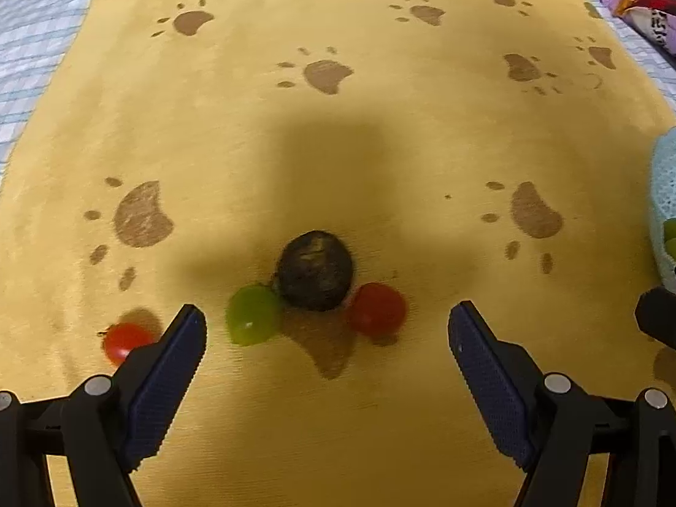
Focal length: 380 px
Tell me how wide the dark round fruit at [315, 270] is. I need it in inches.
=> 1.6 in
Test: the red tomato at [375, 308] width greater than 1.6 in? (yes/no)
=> No
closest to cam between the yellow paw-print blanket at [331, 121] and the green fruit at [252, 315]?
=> The green fruit
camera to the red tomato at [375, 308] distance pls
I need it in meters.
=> 0.176 m
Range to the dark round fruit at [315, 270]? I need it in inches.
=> 7.2 in
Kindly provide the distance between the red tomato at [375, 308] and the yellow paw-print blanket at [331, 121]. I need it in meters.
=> 0.138 m
